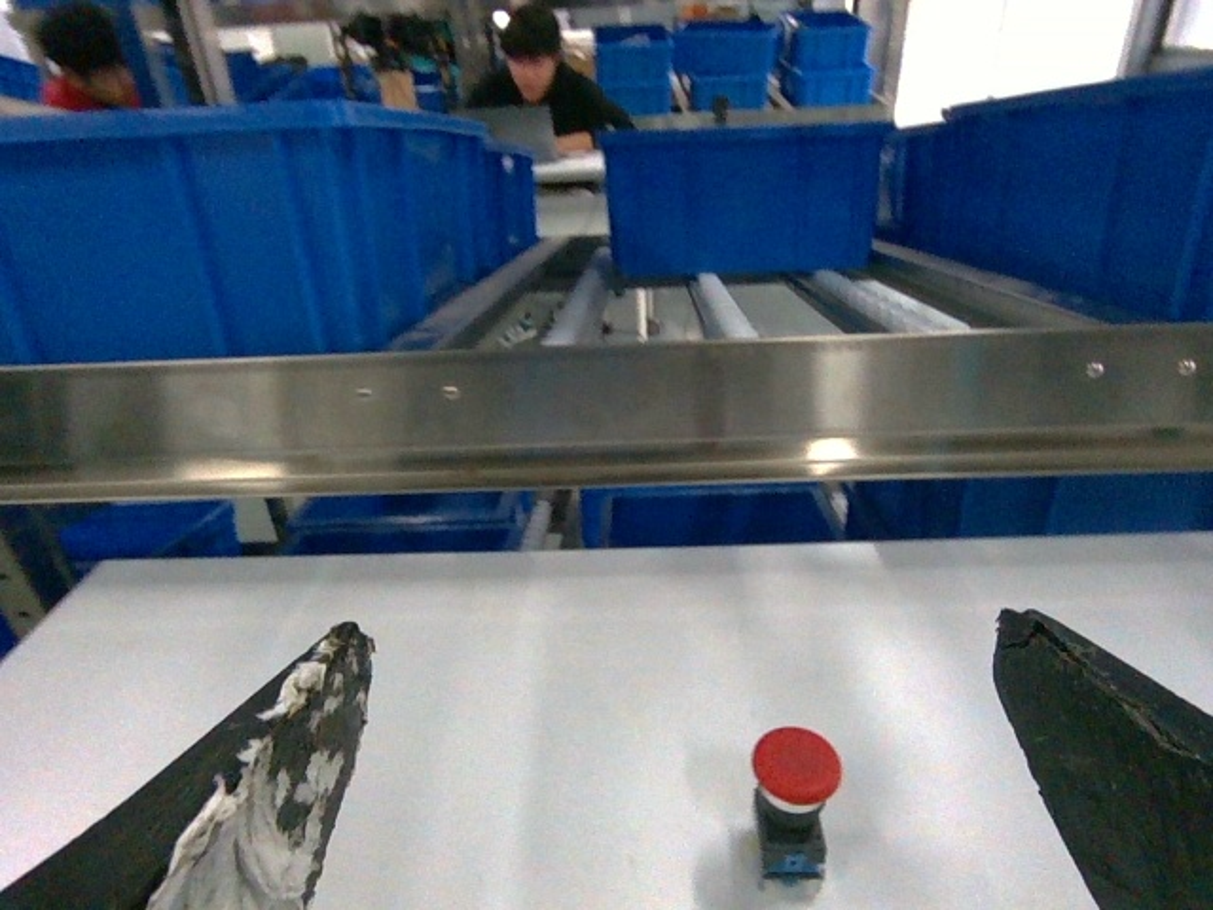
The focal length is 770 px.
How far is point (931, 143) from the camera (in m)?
0.928
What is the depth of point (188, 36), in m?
1.080
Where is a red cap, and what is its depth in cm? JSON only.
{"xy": [798, 766], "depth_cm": 32.7}
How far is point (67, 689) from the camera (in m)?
0.486
